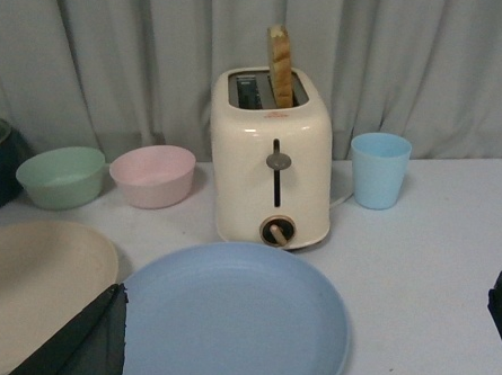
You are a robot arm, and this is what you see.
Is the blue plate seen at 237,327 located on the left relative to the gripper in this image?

yes

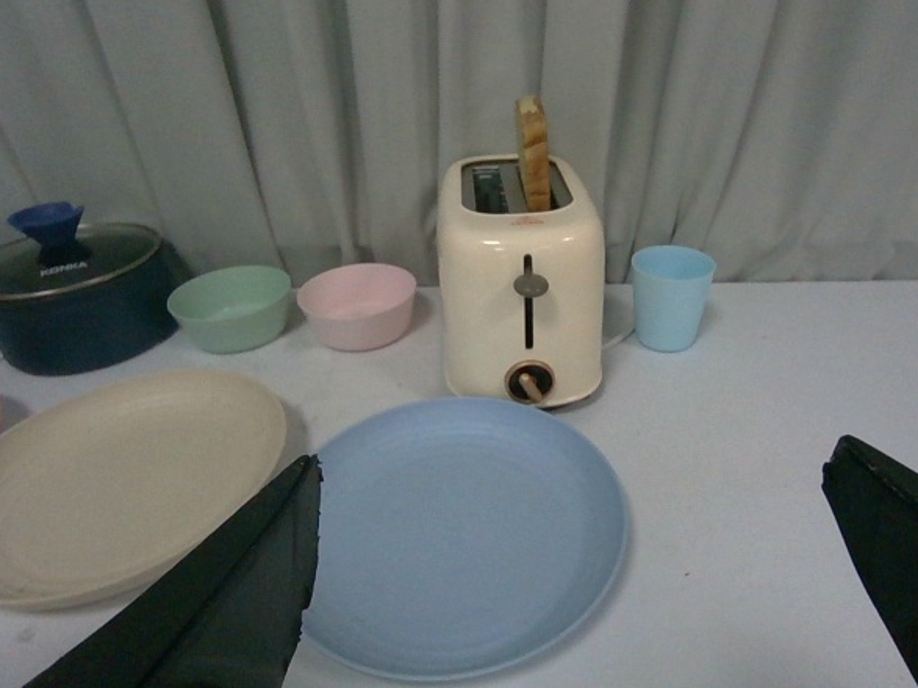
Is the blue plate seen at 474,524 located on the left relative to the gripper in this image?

yes

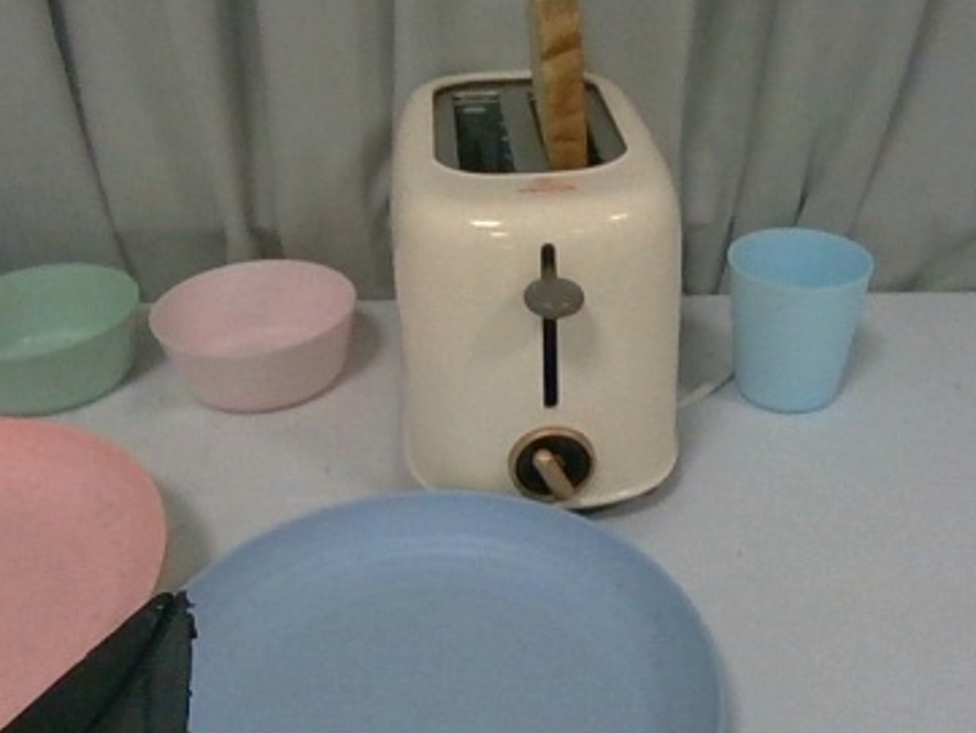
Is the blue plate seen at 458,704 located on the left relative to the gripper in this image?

yes

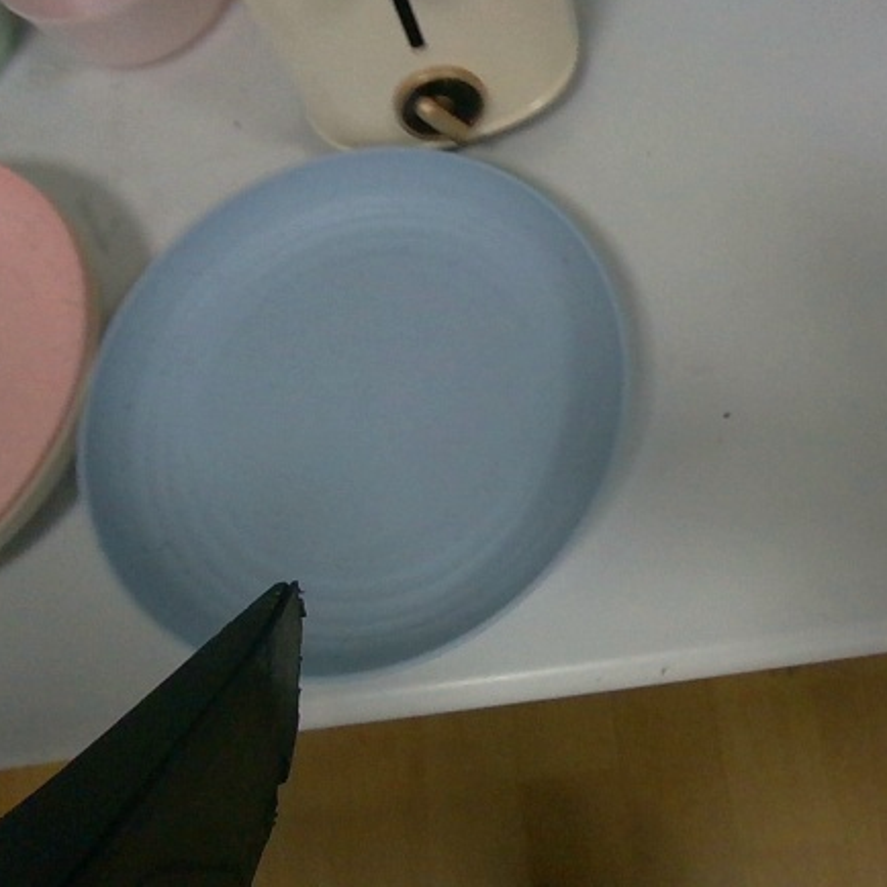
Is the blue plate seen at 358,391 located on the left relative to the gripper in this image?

yes

